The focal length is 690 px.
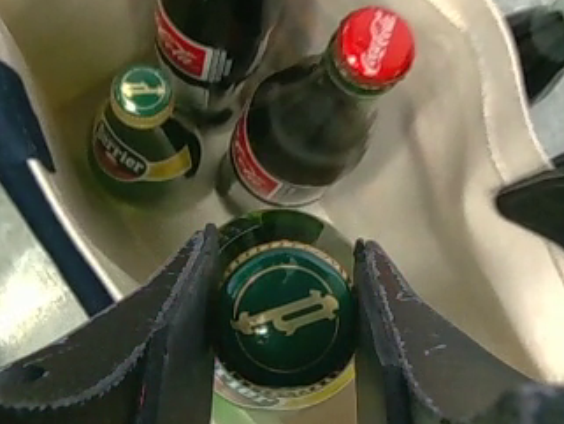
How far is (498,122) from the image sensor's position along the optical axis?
285mm

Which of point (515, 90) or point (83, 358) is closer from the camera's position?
point (83, 358)

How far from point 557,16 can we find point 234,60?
0.16 metres

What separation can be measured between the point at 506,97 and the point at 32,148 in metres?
0.18

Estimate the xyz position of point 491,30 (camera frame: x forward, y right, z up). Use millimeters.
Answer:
(267, 84, 72)

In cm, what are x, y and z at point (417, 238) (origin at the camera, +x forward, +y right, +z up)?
(41.8, 8.3, -1.6)

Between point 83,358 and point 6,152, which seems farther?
point 6,152

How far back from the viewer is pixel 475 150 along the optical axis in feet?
1.00

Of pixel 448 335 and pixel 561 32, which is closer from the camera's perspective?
pixel 448 335

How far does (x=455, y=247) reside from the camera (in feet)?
1.19

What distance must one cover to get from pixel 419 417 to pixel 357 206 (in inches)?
17.15

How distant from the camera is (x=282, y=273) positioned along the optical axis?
124 millimetres

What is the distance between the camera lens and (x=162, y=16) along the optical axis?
334mm

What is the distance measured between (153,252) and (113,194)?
6.6 cm

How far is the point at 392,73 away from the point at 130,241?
0.893ft

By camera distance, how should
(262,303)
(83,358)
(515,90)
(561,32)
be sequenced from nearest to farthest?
(83,358), (262,303), (515,90), (561,32)

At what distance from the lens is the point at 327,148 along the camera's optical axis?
29.4cm

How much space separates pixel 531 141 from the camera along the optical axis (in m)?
0.27

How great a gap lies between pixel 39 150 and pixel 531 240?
201 mm

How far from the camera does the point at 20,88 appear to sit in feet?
0.77

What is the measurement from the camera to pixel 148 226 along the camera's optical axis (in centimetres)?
47.3

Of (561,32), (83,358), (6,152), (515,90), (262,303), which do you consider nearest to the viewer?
(83,358)

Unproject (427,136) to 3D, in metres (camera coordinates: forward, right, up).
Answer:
(0.346, 0.075, 0.039)
